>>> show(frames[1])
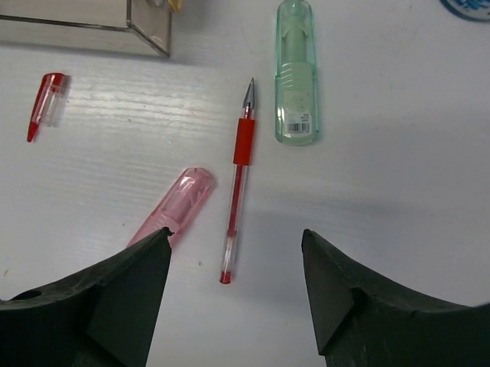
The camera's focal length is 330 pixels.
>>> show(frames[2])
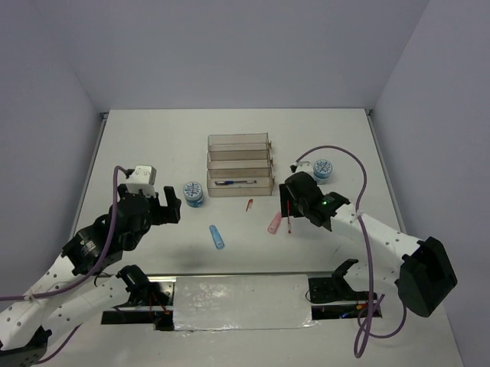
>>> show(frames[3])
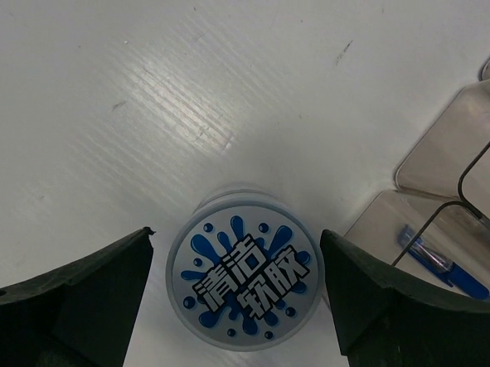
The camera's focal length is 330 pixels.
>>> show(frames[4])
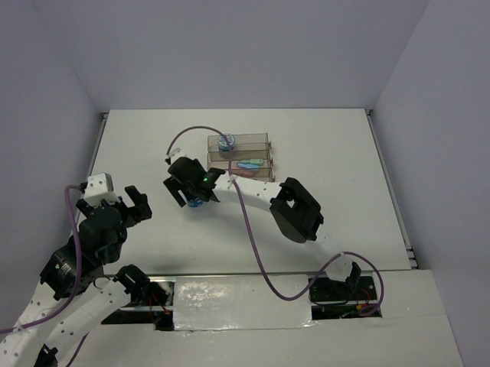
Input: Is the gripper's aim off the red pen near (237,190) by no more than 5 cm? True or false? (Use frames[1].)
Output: True
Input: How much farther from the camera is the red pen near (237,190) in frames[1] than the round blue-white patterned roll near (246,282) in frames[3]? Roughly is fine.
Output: 9 cm
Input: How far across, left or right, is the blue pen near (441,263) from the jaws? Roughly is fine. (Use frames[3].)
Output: Right 12 cm
